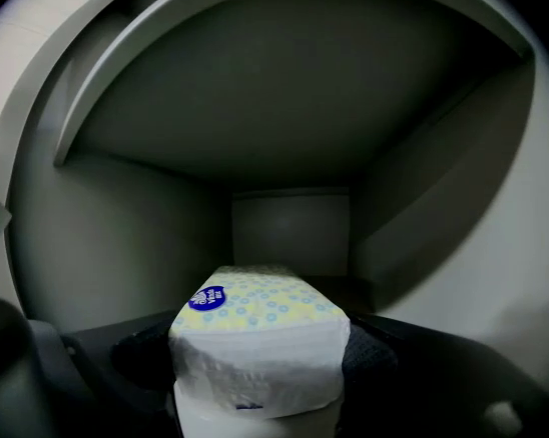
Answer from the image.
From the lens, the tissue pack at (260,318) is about 0.061 metres away.
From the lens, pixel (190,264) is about 0.230 metres away.
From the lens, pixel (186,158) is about 0.159 metres away.
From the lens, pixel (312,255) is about 0.336 metres away.
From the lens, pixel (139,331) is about 0.037 metres away.
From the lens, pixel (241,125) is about 0.111 metres away.
